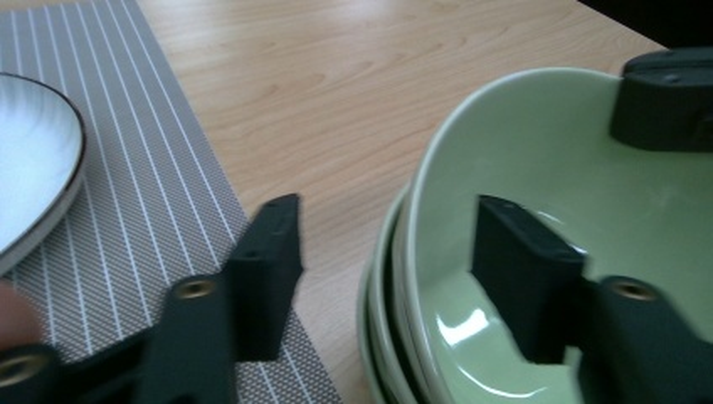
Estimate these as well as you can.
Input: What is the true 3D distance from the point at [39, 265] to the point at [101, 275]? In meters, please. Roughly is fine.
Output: 0.03 m
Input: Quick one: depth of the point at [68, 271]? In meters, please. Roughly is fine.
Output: 0.19 m
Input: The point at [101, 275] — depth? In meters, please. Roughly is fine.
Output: 0.19 m
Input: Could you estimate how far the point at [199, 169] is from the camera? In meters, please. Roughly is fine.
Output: 0.24 m
